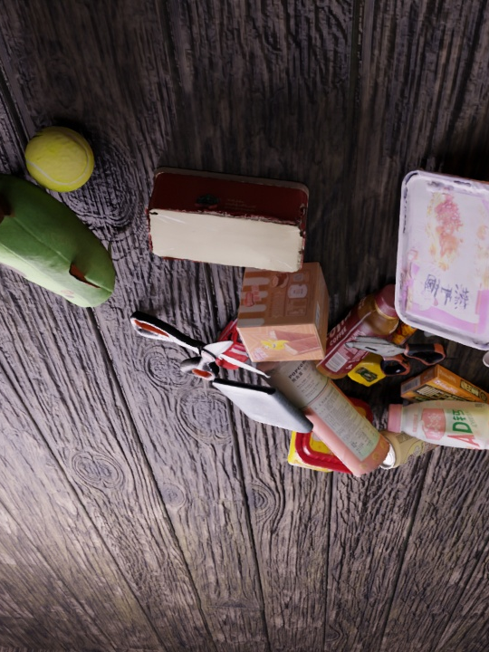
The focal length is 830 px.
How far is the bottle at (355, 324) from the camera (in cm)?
106.9
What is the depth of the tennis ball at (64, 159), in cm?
83.5
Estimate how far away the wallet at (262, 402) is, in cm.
111.3
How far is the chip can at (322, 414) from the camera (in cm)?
115.3
